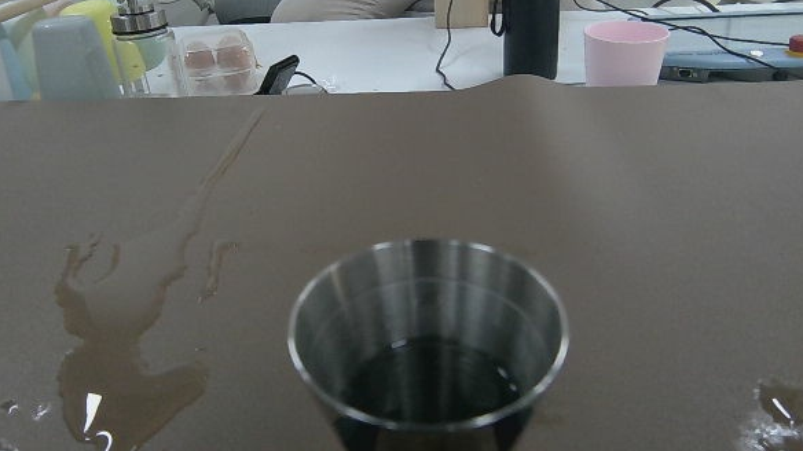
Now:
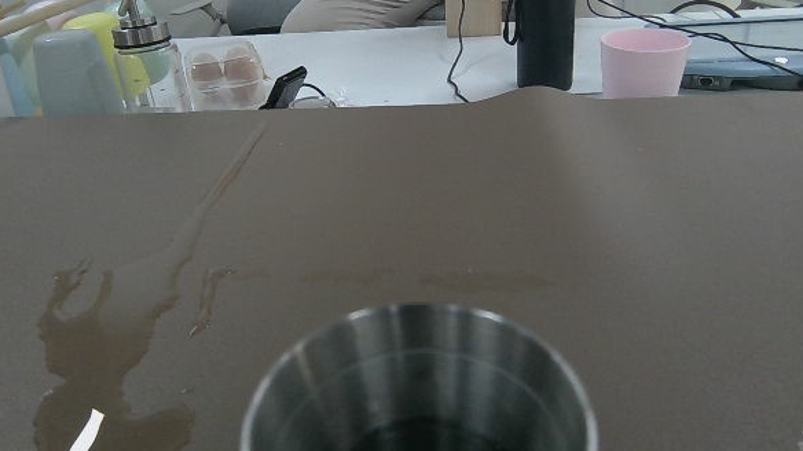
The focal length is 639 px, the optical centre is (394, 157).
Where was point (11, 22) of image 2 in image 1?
[9, 8]
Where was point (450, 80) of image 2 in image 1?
[438, 70]
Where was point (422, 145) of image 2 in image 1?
[414, 129]
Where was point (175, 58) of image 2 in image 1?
[171, 45]
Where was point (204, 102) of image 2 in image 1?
[197, 89]
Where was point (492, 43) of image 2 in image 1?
[480, 34]
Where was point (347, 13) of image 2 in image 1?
[336, 3]
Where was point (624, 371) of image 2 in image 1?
[601, 330]
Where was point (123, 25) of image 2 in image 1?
[121, 12]
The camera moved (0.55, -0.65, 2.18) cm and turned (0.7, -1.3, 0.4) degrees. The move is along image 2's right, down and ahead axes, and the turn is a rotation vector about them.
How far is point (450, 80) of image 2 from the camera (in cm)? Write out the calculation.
Match in image 1: (438, 70)
Lens distortion: small
Corrected for the turn = (438, 70) rotated by (-0.7, 1.3, -0.4) degrees = (452, 77)
Shift in y = 77 - 80 = -3 px, too small to triangulate
Depth by eye ≈ 88.6 cm
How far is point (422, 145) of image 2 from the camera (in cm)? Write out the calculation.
Match in image 1: (414, 129)
Lens distortion: small
Corrected for the turn = (414, 129) rotated by (-0.7, 1.3, -0.4) degrees = (428, 137)
Shift in y = 137 - 145 = -8 px, too small to triangulate
Depth by eye ≈ 44.8 cm
